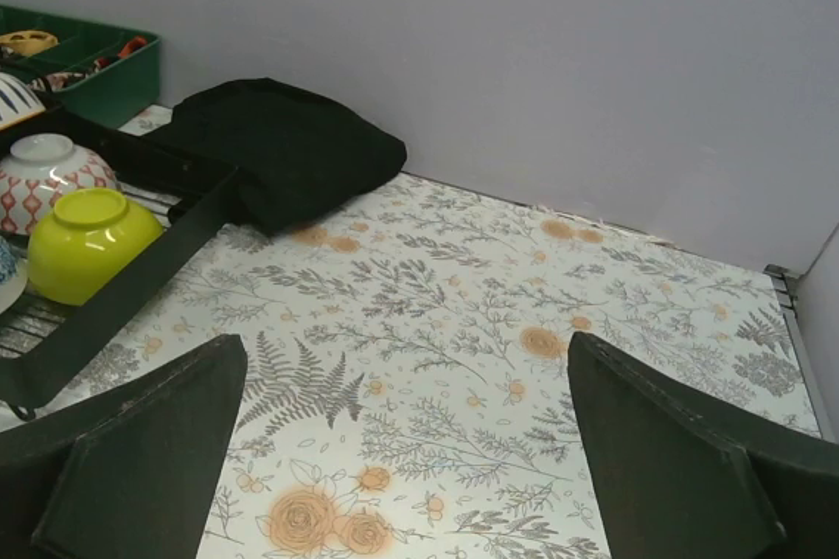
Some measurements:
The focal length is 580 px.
Would the hand remain short of the lime-green bowl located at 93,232 following a 40 centimeters forward move along its axis?
Answer:
Nope
Would the hand remain short of the dish rack located at 18,360 following a 5.1 centimeters forward move along its axis?
Answer:
Yep
How far left or right should I steer the arm to line up with the lime-green bowl? (Unit: centimeters) Just the number. Use signs: + is right.
Answer:
-24.1
Should the hand be moved left or right to match up with the dish rack located at 18,360?
Answer:
left
